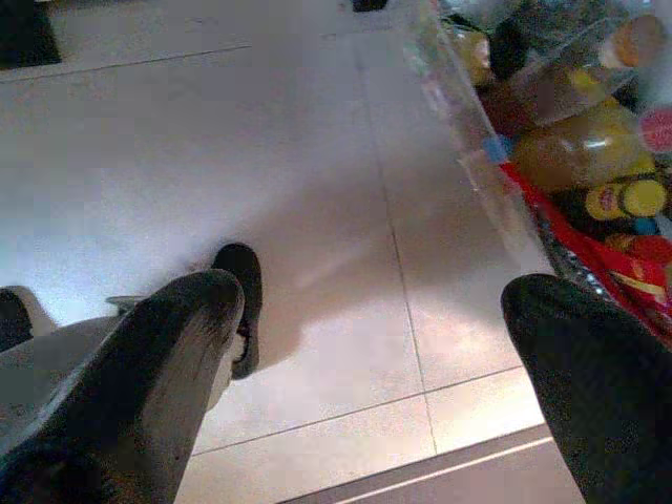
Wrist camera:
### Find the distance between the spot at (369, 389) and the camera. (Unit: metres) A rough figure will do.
0.69

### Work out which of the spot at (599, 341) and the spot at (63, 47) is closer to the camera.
spot at (599, 341)

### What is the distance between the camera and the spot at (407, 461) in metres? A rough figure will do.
0.71

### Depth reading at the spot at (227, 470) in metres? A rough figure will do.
0.66

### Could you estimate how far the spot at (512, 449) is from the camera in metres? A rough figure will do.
0.74

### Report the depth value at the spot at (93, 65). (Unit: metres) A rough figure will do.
0.59

